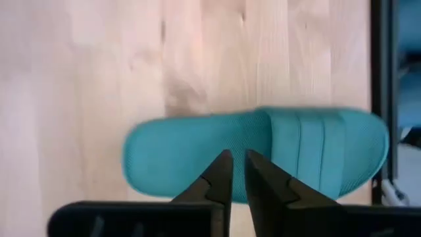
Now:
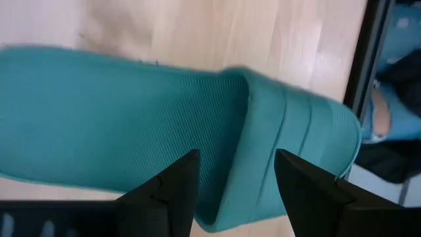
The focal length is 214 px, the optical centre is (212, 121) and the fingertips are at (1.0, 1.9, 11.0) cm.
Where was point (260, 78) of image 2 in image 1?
[277, 110]
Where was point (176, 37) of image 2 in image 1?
[221, 92]
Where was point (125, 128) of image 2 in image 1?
[200, 158]
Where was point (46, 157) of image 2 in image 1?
[163, 182]
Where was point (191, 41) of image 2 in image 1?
[231, 92]
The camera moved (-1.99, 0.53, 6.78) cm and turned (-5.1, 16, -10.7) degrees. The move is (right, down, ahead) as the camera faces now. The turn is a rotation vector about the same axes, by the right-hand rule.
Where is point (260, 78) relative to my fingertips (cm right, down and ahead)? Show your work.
Match in image 1: (277, 110)
Lens distortion: small
Without the rotation = (277, 110) rotated by (5.1, -16, 10.7) degrees = (218, 98)
Parallax in x = 218 - 260 = -42 px
Pixels from centre = 218 - 212 = 6 px
Depth = (focal length * move right - pixels from centre * move ahead) / parallax = (214 * (-1.99) - 6 * 6.78) / (-42) = (-425.86 - 40.68) / (-42) = -466.54 / (-42) = 11.1 cm
Right of the camera = (x - centre x) * depth / focal length = (260 - 212) * 11.1 / 214 = 2.5 cm
Down from the camera = (y - centre y) * depth / focal length = (78 - 121) * 11.1 / 214 = -2.2 cm
Offset = (right, down, depth) - fingertips = (2.5, -2.2, 11.1) - (1.0, 1.9, 11.0) = (1.5, -4.1, 0.1) cm
Between the fingers? no
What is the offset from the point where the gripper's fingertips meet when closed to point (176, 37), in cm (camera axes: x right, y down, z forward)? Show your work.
Match in image 1: (221, 92)
Lens distortion: small
Without the rotation = (221, 92) rotated by (5.1, -16, 10.7) degrees = (168, 68)
Parallax in y = 68 - 37 = 31 px
Pixels from centre = 68 - 121 = -53 px
Depth = (focal length * move down - pixels from centre * move ahead) / parallax = (214 * 0.53 - (-53) * 6.78) / 31 = (113.42 - (-359.34)) / 31 = 472.76 / 31 = 15.3 cm
Right of the camera = (x - centre x) * depth / focal length = (176 - 212) * 15.3 / 214 = -2.6 cm
Down from the camera = (y - centre y) * depth / focal length = (37 - 121) * 15.3 / 214 = -6.0 cm
Offset = (right, down, depth) - fingertips = (-2.6, -6.0, 15.3) - (1.0, 1.9, 11.0) = (-3.6, -7.9, 4.3) cm
Between the fingers? no
